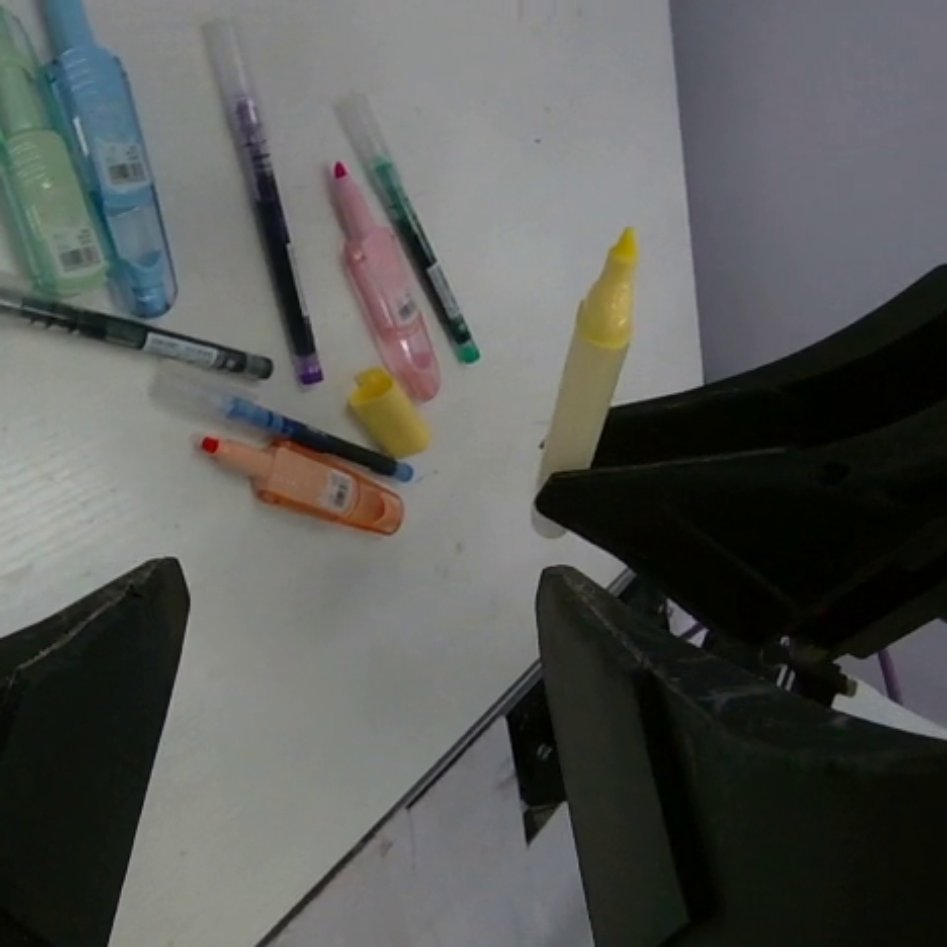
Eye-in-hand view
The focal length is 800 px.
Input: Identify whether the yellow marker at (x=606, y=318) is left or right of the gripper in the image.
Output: Right.
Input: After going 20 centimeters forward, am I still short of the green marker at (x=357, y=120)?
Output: Yep.
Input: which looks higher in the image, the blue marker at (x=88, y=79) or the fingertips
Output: The blue marker at (x=88, y=79).
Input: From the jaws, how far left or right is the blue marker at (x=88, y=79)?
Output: Left: 9.1 centimeters.
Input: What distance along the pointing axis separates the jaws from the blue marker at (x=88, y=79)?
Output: ~17.8 centimeters.
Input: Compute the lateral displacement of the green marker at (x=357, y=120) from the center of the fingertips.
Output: Left: 0.9 centimeters.
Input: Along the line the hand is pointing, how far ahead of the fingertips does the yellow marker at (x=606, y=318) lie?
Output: ~7.9 centimeters.
